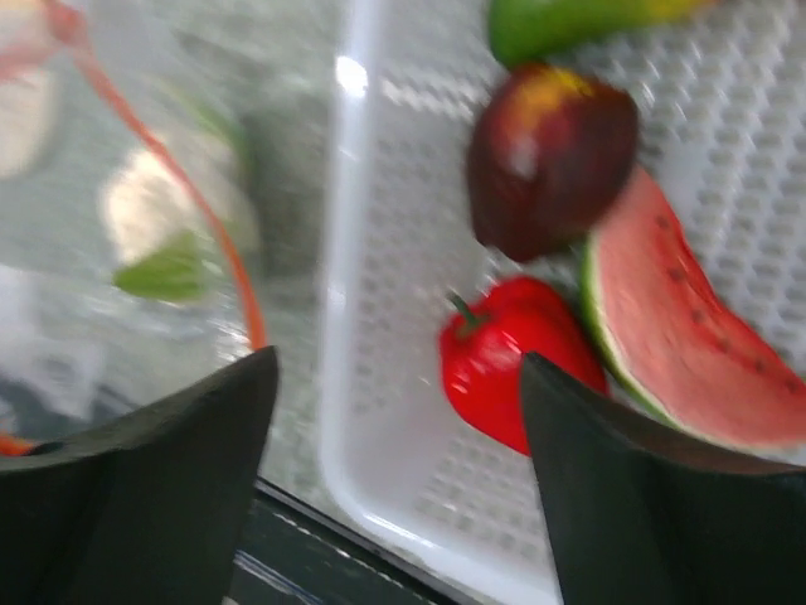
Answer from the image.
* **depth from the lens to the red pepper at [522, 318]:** 8.9 inches
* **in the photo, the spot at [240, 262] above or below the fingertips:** Above
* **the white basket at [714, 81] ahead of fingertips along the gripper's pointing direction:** 5.6 inches
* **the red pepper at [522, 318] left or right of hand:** Right
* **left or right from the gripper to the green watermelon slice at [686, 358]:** Right
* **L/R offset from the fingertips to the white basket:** Right by 5.7 inches
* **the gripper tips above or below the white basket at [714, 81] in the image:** Below
